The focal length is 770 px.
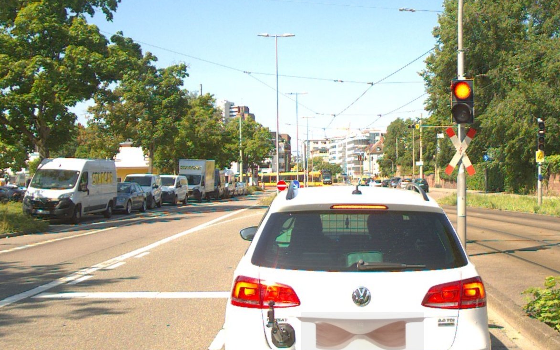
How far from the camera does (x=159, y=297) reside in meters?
10.1

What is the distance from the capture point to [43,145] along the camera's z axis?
36.3 meters

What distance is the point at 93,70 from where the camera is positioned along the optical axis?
35.8m

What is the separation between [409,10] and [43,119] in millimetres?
20098

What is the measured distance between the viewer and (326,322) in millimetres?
4420

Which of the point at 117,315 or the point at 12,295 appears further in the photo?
the point at 12,295

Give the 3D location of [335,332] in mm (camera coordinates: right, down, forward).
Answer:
(332, 891, 4548)

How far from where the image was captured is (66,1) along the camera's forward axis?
114 ft

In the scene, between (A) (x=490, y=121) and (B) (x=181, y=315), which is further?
(A) (x=490, y=121)

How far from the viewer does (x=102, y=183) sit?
3372 centimetres

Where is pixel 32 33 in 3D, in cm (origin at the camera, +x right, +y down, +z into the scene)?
(-1004, -550, 3227)

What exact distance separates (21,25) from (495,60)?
3696cm

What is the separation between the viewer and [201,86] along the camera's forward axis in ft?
264

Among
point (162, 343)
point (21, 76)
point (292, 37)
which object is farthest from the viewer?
point (292, 37)

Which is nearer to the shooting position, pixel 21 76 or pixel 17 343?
pixel 17 343

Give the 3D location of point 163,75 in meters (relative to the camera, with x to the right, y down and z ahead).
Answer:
(-8.35, -6.83, 56.53)

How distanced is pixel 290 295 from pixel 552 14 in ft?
172

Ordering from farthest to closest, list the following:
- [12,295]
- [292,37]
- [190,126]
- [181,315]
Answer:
[190,126]
[292,37]
[12,295]
[181,315]

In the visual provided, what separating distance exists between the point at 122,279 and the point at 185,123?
52460 millimetres

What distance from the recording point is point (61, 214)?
30.3m

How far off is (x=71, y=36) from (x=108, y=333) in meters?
27.5

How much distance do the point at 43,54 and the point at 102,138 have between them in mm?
10463

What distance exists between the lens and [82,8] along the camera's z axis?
36030mm
